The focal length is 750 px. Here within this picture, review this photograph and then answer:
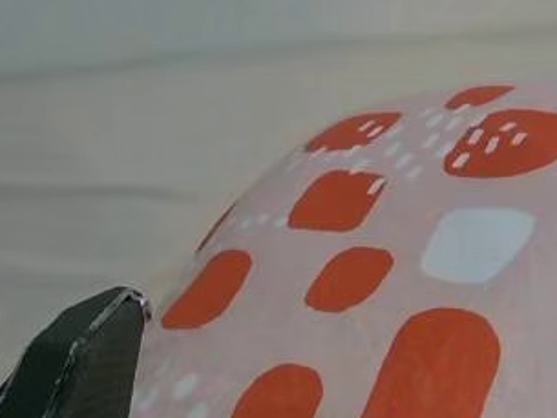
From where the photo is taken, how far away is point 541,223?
13.05 inches

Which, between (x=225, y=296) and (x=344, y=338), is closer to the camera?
(x=344, y=338)

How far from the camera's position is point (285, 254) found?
1.282 feet

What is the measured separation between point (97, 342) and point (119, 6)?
840 mm

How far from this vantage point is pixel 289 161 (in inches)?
19.43

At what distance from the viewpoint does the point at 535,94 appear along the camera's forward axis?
0.47m

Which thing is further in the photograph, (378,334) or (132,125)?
(132,125)

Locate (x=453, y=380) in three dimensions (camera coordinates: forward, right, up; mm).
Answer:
(276, 66, -64)

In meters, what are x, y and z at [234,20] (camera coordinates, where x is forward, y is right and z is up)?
(0.914, -0.052, 0.225)

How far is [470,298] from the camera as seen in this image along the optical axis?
0.30 metres

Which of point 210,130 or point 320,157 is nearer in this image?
point 320,157

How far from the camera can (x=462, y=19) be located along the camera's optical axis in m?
0.97

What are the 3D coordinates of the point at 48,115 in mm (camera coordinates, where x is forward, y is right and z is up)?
(841, -251, 102)

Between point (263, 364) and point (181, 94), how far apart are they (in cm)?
58.0

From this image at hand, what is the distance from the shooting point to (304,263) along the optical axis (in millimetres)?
377

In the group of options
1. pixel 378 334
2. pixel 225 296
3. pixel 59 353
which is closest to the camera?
pixel 59 353

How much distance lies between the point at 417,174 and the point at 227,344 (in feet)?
0.46

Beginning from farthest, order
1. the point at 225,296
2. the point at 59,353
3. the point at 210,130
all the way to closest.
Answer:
the point at 210,130 > the point at 225,296 > the point at 59,353

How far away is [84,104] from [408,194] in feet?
1.81

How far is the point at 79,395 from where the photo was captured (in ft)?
0.27

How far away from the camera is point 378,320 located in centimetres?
31.5

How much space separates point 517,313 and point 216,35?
69.9cm

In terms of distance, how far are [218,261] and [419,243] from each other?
0.13 metres
